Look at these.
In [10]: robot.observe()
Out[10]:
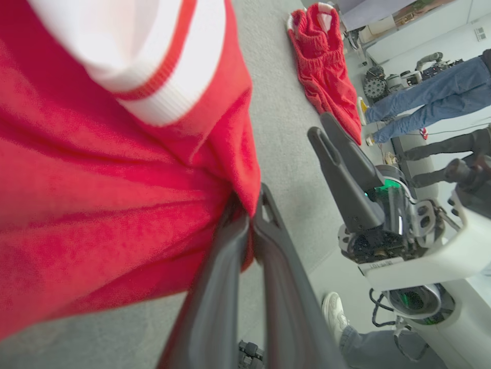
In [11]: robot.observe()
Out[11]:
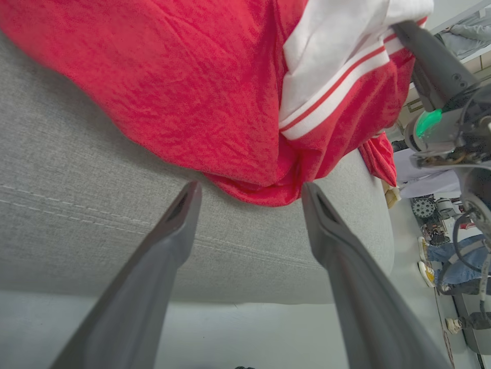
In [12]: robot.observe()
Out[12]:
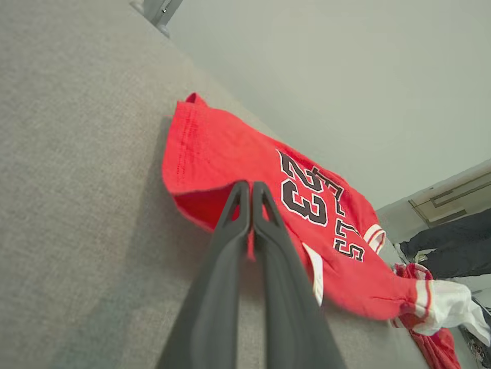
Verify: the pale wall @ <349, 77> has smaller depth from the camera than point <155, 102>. no
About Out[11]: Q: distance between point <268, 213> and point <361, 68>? 13.7cm
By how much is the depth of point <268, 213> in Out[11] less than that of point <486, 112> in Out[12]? 38.3cm
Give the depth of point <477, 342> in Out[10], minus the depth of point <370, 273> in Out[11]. 11.4cm
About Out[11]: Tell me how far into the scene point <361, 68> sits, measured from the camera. 15.8cm
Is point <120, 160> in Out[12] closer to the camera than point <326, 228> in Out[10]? yes
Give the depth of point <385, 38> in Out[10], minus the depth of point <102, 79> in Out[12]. 265.9cm
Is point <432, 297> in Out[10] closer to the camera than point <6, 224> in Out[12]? no
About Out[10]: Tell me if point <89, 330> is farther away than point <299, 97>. no
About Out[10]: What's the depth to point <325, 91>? 31.4cm
